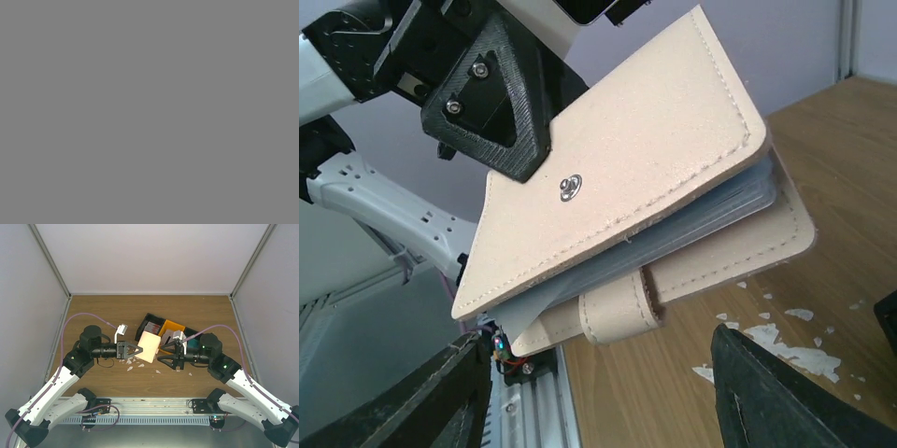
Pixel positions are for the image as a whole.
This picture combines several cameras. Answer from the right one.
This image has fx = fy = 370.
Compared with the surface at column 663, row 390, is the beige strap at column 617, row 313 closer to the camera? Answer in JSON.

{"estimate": true}

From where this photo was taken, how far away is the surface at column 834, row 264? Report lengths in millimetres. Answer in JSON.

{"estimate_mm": 426}

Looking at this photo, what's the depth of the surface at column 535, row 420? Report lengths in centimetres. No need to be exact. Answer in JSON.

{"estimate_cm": 42}

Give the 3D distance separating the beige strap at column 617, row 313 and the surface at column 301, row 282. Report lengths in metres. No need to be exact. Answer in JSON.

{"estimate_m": 0.98}

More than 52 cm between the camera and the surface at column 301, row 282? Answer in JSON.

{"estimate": true}

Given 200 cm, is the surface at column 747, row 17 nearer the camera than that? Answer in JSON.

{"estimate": true}

